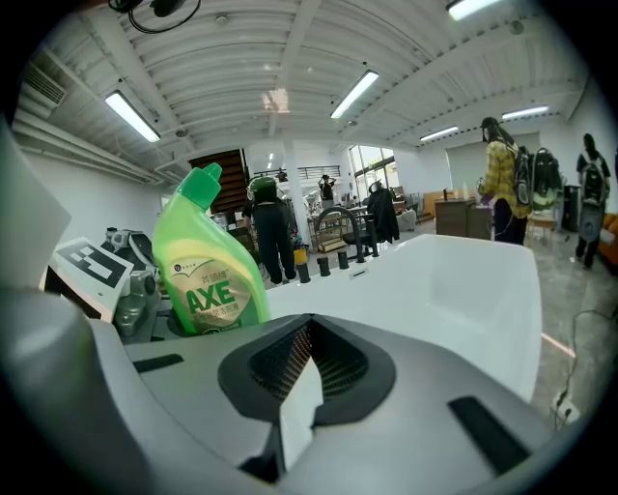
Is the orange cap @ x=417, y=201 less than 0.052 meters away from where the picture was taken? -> This photo doesn't show any orange cap.
how far away is the surface at x=409, y=136 from the camera in this shot -> Roughly 3.08 meters.
